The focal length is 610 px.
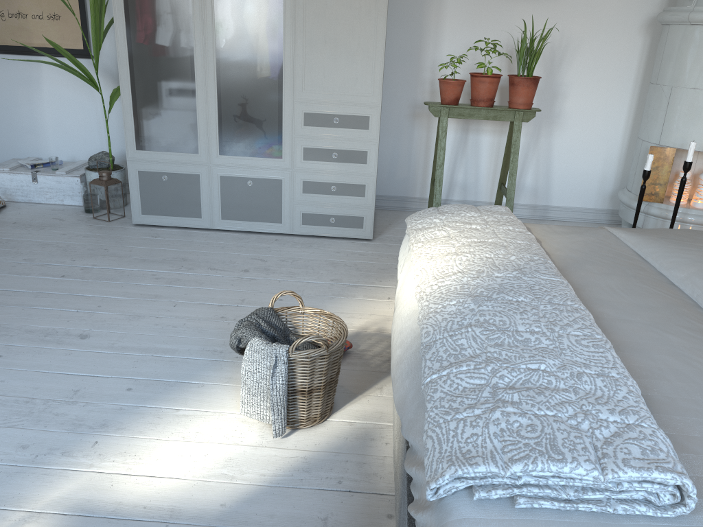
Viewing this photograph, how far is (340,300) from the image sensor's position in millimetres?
2796

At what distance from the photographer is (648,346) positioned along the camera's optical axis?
4.32 ft

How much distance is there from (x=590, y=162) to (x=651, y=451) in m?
3.50

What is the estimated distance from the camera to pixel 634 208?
11.8 ft

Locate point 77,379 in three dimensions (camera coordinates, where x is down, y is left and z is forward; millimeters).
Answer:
(361, 946, 2101)

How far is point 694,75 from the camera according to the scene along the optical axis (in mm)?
3205

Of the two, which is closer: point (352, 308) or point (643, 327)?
point (643, 327)

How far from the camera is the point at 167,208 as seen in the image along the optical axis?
3.58m

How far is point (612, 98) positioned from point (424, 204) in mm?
1369

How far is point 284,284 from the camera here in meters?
2.93

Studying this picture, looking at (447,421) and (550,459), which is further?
(447,421)

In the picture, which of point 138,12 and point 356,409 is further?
point 138,12

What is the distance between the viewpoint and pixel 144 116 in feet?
19.4

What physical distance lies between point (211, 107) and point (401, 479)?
2.56 metres

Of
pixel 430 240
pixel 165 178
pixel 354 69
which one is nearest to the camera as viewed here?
pixel 430 240

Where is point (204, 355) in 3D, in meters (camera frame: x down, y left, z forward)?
(0.30, 0.55, 2.28)

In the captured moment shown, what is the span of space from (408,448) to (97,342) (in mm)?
1490

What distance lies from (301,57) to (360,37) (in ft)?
1.07

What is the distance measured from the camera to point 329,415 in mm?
1959

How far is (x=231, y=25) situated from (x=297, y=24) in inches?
102

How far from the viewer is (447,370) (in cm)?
116

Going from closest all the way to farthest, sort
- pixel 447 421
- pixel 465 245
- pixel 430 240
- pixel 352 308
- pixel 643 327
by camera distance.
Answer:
pixel 447 421
pixel 643 327
pixel 465 245
pixel 430 240
pixel 352 308

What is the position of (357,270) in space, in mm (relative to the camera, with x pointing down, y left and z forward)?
(-20, -30, 3141)
